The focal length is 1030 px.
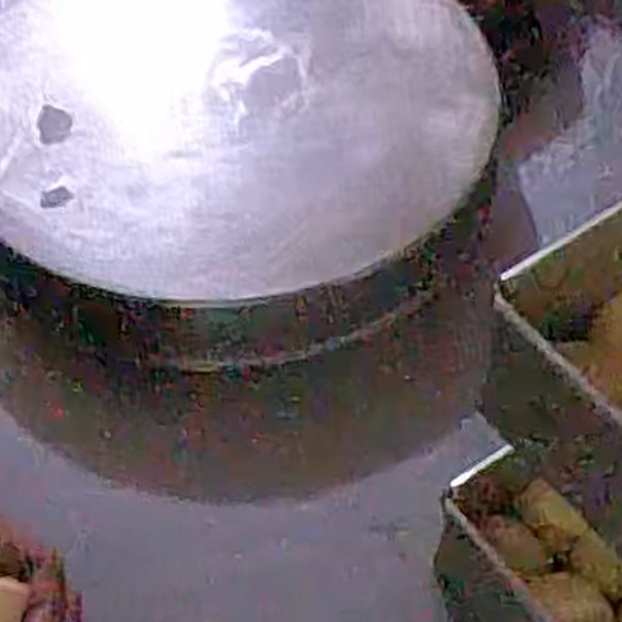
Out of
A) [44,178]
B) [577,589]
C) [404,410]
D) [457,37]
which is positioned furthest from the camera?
[457,37]

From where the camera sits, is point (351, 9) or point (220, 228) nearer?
point (220, 228)

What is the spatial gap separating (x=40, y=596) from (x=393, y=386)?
8.78 inches

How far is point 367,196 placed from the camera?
537 mm

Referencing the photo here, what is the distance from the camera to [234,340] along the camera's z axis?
1.663 feet

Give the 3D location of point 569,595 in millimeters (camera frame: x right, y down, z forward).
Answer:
(108, 119, 426)

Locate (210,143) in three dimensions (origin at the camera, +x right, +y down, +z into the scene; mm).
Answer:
(-54, -88, 563)

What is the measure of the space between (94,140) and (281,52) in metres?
0.12

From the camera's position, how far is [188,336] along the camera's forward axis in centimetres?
50.8

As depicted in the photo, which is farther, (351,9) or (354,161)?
(351,9)

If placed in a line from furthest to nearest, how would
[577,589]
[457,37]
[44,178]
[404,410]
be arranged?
1. [457,37]
2. [44,178]
3. [404,410]
4. [577,589]

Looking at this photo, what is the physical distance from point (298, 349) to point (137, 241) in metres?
0.10

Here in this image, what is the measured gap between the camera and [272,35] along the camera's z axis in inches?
24.41

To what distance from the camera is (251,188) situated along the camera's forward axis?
0.54 meters

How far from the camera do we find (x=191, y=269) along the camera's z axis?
1.683 feet

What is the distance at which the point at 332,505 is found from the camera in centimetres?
47.5

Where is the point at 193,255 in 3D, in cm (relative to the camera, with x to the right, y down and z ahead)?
(-5.9, -2.7, 51.9)

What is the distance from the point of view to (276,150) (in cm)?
56.0

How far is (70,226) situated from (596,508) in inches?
11.53

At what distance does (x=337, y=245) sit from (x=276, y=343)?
0.06 meters

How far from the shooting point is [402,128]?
56.4 cm

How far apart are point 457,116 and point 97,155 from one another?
0.20 metres

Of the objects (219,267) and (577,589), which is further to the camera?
(219,267)
